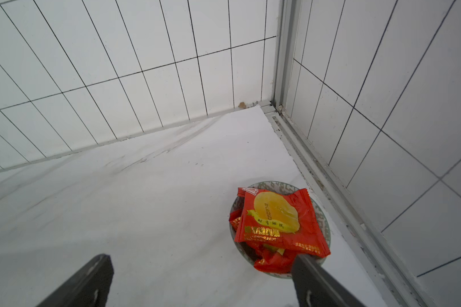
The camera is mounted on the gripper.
1. Do you need to move left to be aligned with the dish at (x=271, y=186)? Return a boolean.
false
2. 240 mm forward along the gripper axis — would that still leave it short of the dish at (x=271, y=186)? Return a boolean.
false
